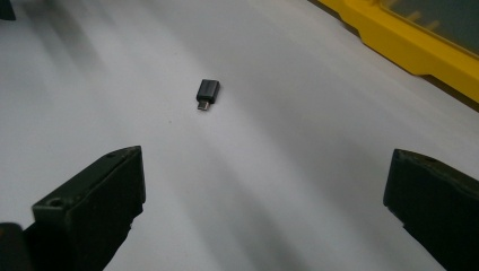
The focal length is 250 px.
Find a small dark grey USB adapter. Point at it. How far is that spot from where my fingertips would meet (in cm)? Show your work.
Where the fingertips would meet: at (258, 154), depth: about 11.2 cm
Small dark grey USB adapter: at (208, 90), depth: about 19.1 cm
Ahead = object depth - fingertip depth = 19.1 - 11.2 = 7.9 cm
Right of the fingertips: about -3.2 cm
Down from the fingertips: about -4.4 cm
Straight-line distance = sqrt(ahead^2 + right^2 + down^2) = sqrt(7.9^2 + (-3.2)^2 + (-4.4)^2) = 9.6 cm
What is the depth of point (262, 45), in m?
0.219
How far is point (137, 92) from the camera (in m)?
0.209
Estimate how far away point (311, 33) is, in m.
0.221
